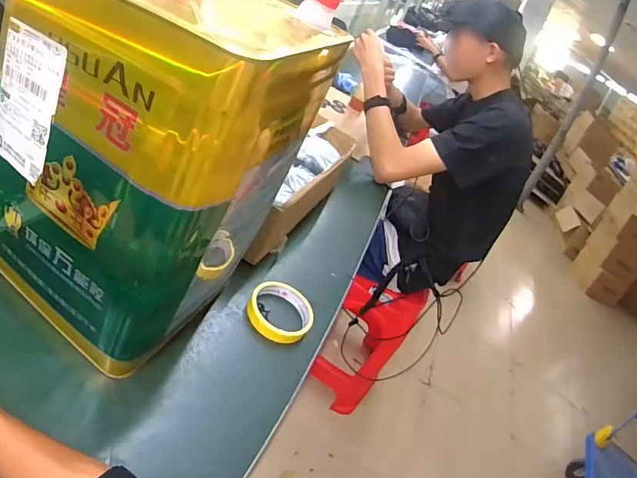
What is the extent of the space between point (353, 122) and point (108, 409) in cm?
108.4

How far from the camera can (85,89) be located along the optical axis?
0.283 meters

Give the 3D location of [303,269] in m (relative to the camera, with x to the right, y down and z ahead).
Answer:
(-0.022, 0.046, 0.715)

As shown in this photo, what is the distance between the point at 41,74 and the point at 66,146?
0.060 metres

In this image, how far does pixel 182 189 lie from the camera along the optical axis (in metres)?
0.304

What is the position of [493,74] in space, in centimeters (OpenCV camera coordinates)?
(47.2, -38.9, 109.6)

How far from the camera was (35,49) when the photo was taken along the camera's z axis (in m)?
0.282

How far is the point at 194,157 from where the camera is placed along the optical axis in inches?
11.20

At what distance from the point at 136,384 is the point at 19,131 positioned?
28.0 centimetres

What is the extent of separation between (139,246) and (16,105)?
0.517ft

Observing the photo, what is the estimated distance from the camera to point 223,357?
20.70 inches

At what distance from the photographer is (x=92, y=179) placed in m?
0.314

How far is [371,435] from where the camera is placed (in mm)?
1571

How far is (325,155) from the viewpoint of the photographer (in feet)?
2.698

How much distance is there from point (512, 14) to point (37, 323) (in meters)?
1.246

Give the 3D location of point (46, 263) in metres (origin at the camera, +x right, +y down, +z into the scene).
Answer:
(-0.244, 0.026, 0.378)

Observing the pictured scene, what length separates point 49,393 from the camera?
391mm
